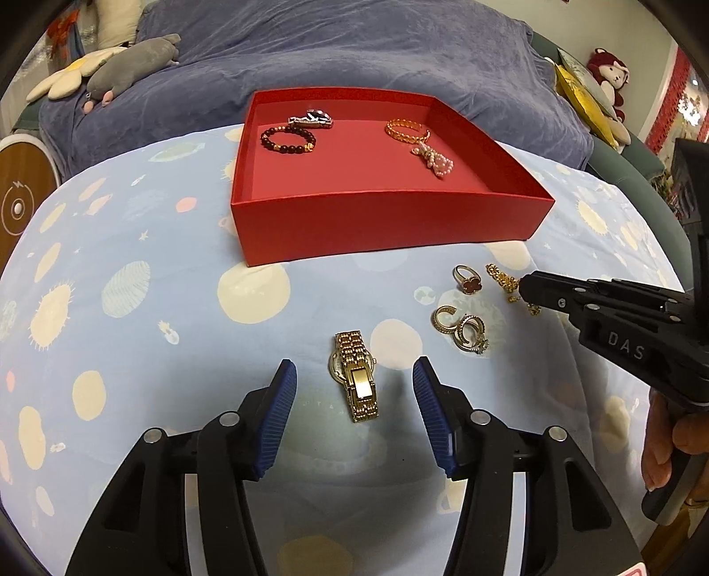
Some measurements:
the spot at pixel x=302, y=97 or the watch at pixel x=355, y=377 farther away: the spot at pixel x=302, y=97
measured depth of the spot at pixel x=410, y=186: 230 mm
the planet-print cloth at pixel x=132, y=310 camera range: 135 mm
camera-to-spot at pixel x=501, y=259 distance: 195 mm
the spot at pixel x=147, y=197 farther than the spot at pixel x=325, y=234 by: 36 mm
